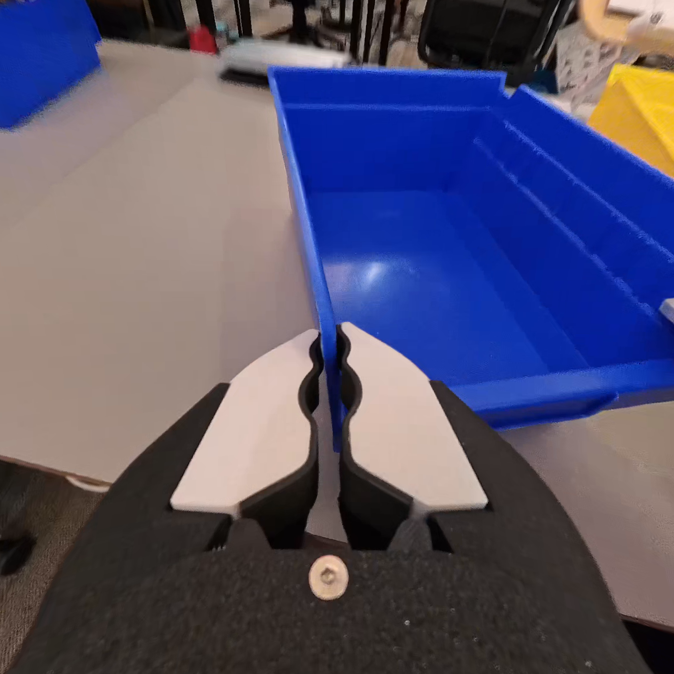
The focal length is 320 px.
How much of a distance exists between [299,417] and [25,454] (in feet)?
0.69

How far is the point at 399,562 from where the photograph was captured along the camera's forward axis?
49mm

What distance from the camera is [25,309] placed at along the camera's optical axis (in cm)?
24.7

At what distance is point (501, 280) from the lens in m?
0.28

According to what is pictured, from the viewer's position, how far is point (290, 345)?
0.11 metres

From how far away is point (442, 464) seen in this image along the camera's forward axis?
0.229ft

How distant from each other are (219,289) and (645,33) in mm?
531

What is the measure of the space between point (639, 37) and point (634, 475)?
1.560 feet

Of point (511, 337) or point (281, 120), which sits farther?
point (511, 337)

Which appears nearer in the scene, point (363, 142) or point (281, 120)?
point (281, 120)

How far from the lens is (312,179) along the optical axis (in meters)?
0.33

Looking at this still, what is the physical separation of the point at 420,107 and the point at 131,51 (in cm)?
68.7

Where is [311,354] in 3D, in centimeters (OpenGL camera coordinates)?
(-0.9, -0.6, -10.8)

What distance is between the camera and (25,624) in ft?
2.03

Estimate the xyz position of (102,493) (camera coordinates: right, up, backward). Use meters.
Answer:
(-0.581, -0.387, -0.771)

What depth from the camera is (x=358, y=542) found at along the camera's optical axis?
172 mm

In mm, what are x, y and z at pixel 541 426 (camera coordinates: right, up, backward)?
(140, -62, -220)

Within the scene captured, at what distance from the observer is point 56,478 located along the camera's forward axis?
78.5 centimetres

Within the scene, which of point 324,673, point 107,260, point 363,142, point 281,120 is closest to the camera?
point 324,673

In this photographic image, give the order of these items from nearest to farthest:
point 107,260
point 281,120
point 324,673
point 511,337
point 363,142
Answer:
point 324,673, point 281,120, point 511,337, point 107,260, point 363,142

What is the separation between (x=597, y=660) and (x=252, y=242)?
12.67 inches

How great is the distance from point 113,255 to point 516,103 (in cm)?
37.3

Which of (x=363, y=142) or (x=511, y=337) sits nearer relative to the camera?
(x=511, y=337)
